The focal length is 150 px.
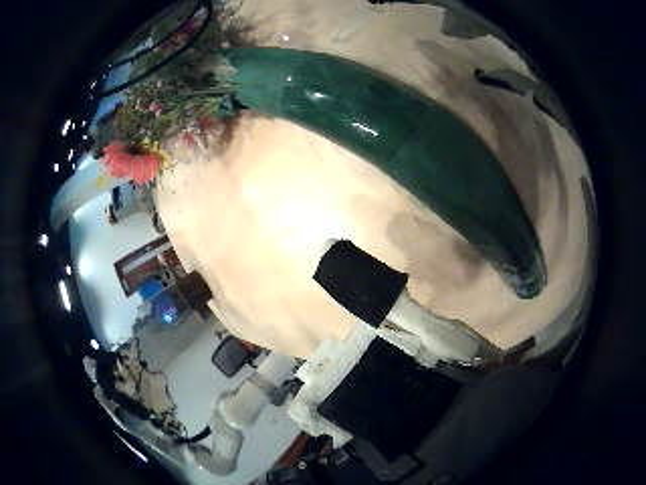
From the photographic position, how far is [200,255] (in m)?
0.326

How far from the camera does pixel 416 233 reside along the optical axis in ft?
0.290

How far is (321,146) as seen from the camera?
95 mm

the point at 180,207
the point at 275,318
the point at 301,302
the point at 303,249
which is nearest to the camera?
the point at 303,249

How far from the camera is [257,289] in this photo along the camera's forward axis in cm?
22.8

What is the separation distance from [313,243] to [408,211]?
0.259 ft

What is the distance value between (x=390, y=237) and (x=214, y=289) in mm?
481

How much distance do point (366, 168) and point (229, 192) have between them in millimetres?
158

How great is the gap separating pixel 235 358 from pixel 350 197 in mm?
2420

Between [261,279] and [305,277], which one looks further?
[261,279]

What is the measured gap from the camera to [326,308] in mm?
162

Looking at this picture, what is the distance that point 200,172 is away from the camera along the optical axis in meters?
0.184

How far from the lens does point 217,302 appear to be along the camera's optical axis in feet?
1.465

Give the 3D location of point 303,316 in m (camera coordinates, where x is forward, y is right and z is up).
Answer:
(0.193, -0.019, -0.105)

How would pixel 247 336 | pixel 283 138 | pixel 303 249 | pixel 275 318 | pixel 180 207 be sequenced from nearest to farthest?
pixel 283 138 < pixel 303 249 < pixel 275 318 < pixel 180 207 < pixel 247 336

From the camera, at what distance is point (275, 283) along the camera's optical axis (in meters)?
0.192

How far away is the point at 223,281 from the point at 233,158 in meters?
0.279

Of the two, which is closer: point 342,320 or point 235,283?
point 342,320

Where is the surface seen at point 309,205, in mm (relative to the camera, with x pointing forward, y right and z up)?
(119, -6, 27)

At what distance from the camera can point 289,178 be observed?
0.386ft

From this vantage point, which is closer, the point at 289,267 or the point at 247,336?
the point at 289,267

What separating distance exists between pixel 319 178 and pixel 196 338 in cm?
297.4

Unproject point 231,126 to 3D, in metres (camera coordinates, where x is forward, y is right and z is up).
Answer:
(0.123, -0.091, 0.119)
